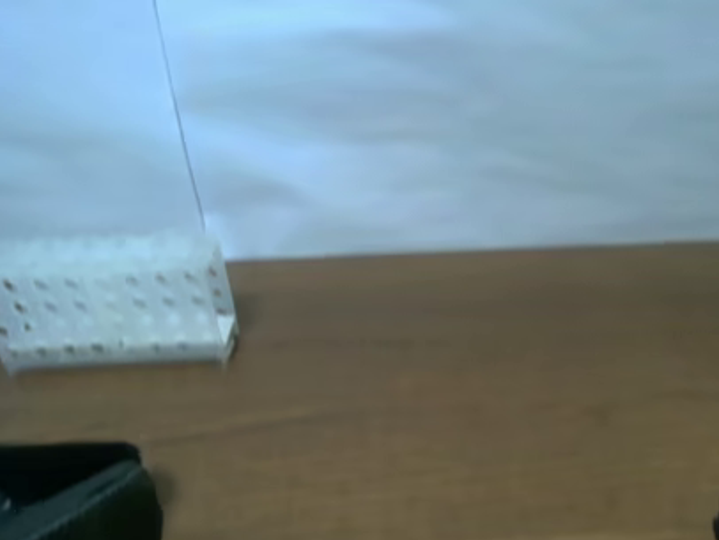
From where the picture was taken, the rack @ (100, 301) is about 44.3 cm away.
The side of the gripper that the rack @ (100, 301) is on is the left.
